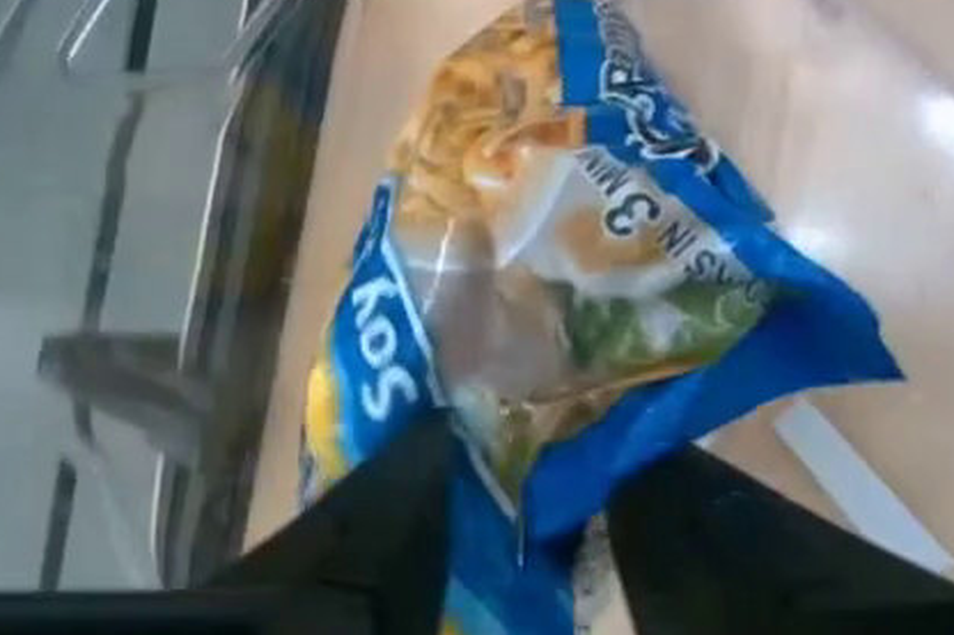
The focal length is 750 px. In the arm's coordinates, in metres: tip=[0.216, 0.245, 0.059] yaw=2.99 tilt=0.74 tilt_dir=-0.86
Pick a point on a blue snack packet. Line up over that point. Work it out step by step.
Blue snack packet: pixel (579, 328)
Where the gripper would land: (536, 441)
Offset right in the image ~ 0.016 m
Offset up in the image ~ 0.015 m
Image right, in the arm's axes = (cos(yaw), sin(yaw)) = (cos(2.99), sin(2.99)) = (-0.989, 0.151)
Image up, in the arm's axes = (-sin(yaw), cos(yaw)) = (-0.151, -0.989)
Move = offset right * image right + offset up * image up = 0.016 * (-0.989, 0.151) + 0.015 * (-0.151, -0.989) = (-0.018, -0.012) m
New position = tip + move = (0.216, 0.245) + (-0.018, -0.012) = (0.198, 0.233) m
Length of the move = sqrt((-0.018)**2 + (-0.012)**2) = 0.022 m
Already lined up (within 0.02 m)? 0.022 >= 0.02, so no
